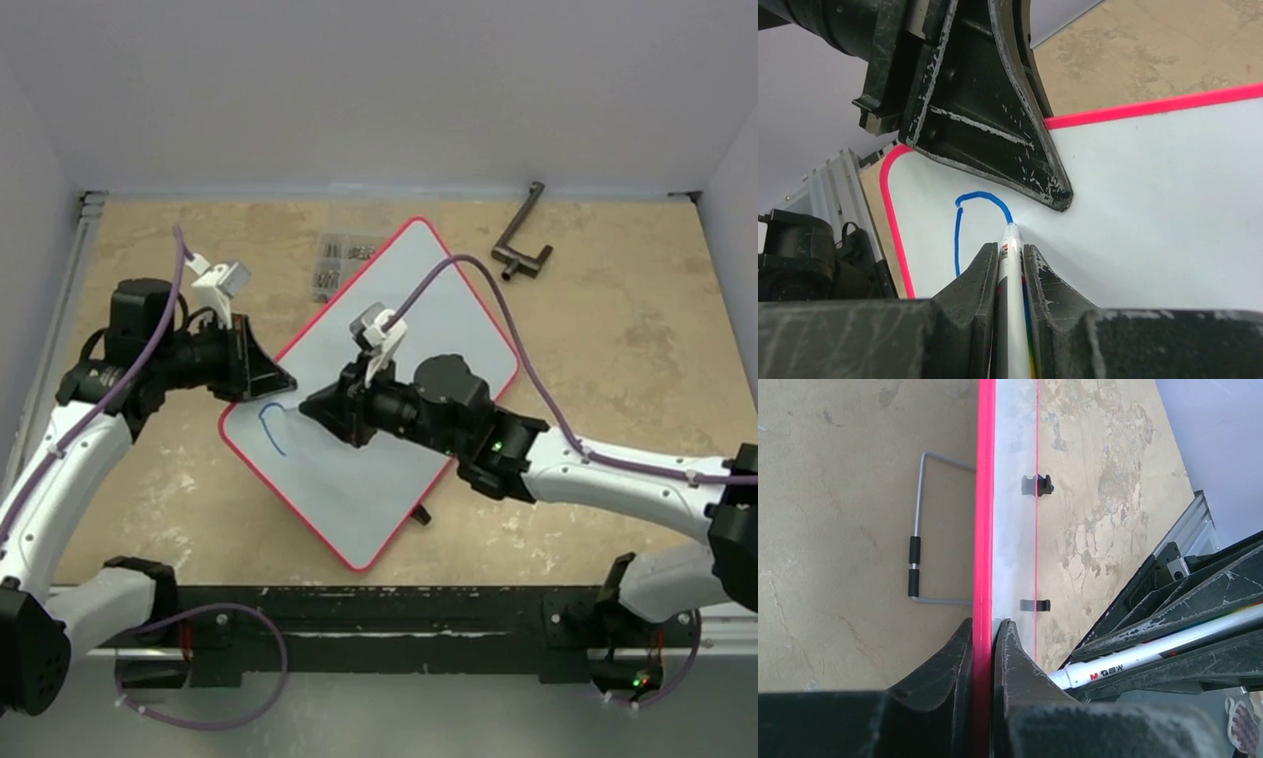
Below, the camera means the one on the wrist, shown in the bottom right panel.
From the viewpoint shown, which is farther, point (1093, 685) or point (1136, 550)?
point (1136, 550)

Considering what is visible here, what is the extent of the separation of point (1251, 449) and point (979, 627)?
0.783m

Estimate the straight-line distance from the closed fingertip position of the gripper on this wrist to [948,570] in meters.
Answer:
0.227

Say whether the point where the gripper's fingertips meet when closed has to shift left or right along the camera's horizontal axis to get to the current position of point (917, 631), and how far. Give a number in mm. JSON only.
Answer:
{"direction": "left", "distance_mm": 84}

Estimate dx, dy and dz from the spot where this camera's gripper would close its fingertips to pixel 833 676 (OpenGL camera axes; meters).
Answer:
(-0.144, -0.068, -0.140)

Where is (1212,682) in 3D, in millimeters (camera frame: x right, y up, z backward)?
(93, -53, -156)

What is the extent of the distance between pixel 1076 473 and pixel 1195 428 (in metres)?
0.374

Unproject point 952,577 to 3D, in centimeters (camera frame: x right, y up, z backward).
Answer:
(-6.3, -1.0, -37.0)

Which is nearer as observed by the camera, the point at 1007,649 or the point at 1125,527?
the point at 1007,649

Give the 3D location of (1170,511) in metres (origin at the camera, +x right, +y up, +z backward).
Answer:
(0.328, 0.117, -0.697)

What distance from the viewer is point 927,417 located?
14.47 inches

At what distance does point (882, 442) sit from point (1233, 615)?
0.327m

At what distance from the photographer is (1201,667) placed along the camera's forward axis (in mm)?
139

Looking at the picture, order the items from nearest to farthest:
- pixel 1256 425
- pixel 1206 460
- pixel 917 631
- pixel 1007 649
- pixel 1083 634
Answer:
1. pixel 1007 649
2. pixel 917 631
3. pixel 1083 634
4. pixel 1256 425
5. pixel 1206 460

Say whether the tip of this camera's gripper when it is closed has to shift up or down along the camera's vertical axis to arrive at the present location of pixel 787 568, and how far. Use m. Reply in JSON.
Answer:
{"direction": "up", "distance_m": 0.025}

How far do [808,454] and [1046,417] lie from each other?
12.61 inches

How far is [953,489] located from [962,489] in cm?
1.1

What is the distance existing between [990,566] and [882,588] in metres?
0.237

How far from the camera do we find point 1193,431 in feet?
2.344

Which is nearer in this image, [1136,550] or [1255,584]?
[1255,584]

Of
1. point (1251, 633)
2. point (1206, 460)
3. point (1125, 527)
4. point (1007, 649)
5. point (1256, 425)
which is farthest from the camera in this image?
point (1206, 460)

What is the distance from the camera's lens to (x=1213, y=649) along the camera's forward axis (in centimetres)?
13.9

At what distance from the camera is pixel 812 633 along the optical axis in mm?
282

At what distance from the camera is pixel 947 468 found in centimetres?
37.7

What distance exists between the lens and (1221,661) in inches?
5.39

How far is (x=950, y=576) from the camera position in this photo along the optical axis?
36.8cm

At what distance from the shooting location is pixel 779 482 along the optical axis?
27.6 cm
